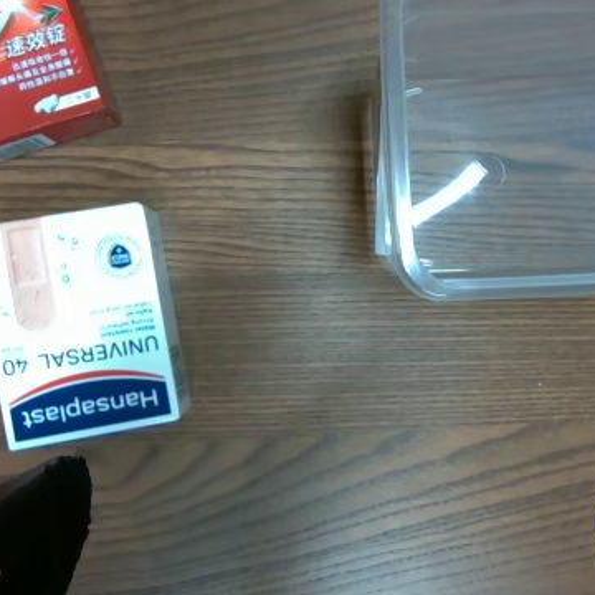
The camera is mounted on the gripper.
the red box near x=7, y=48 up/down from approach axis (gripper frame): up by 6.8 cm
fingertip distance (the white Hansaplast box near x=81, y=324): 20.1 cm
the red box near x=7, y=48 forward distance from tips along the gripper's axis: 20.8 cm
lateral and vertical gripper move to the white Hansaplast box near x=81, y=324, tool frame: left by 12.3 cm; down by 5.0 cm
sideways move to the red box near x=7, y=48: left by 15.9 cm
